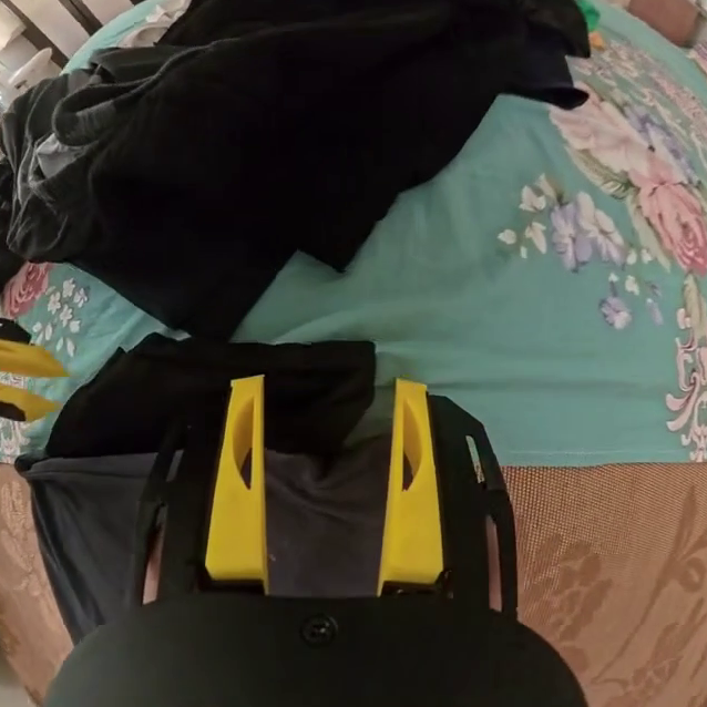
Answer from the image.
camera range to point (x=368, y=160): 17.4 centimetres.
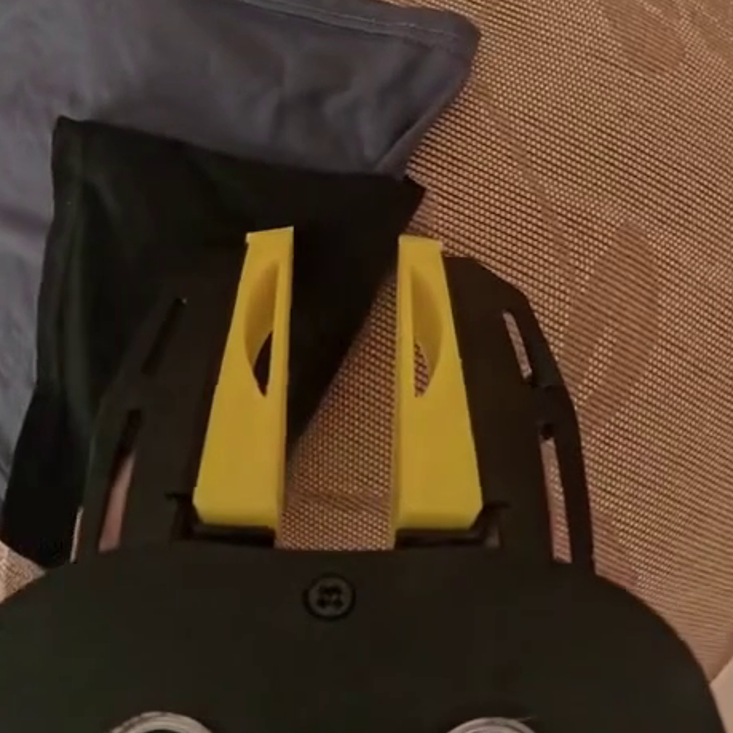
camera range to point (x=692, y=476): 17.2 centimetres.
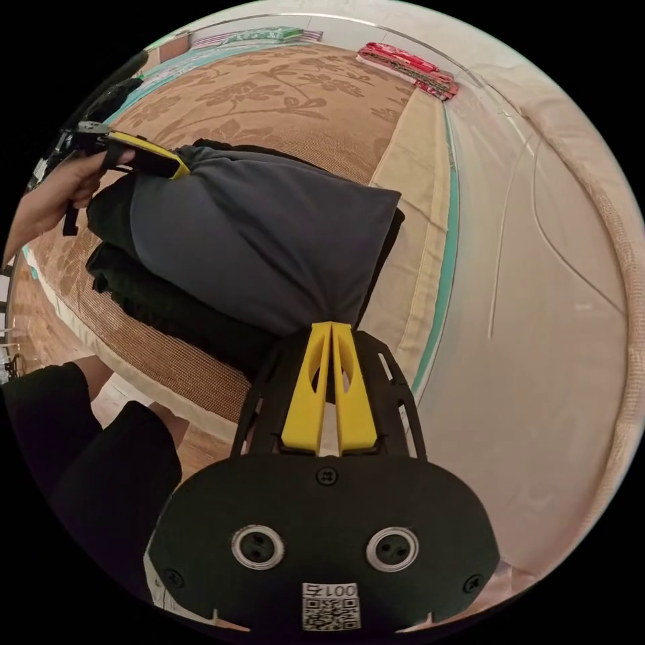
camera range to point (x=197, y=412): 16.9 centimetres.
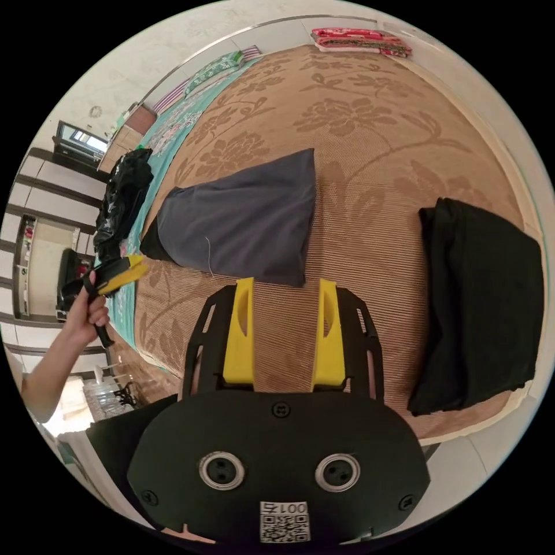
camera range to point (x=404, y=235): 15.4 centimetres.
